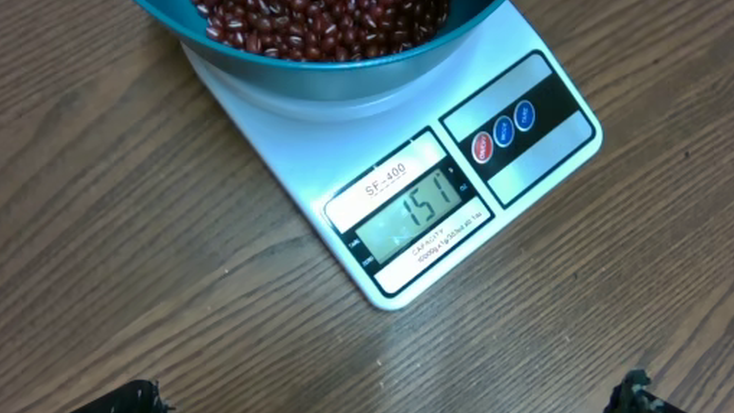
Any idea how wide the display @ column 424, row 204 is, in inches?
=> 0.8 inches
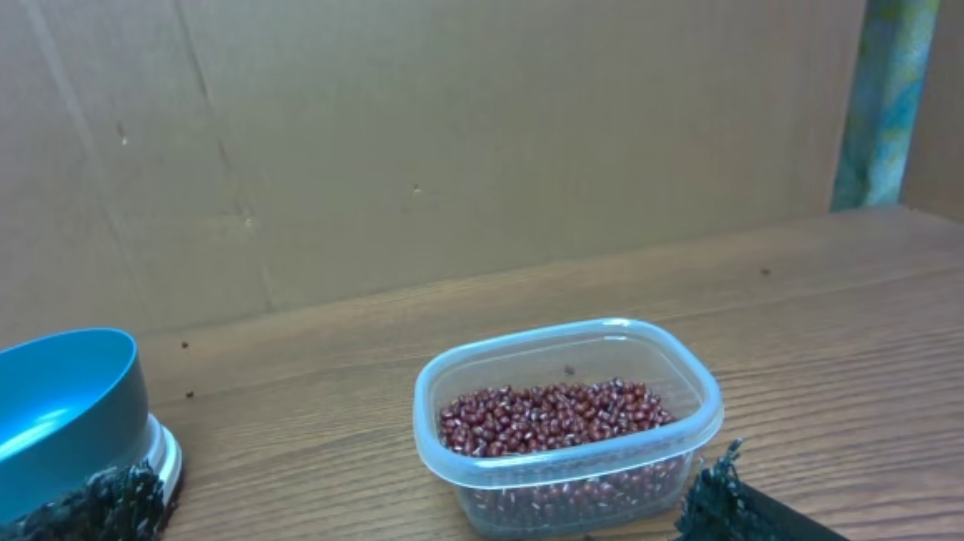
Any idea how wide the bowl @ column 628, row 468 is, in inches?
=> 5.8 inches
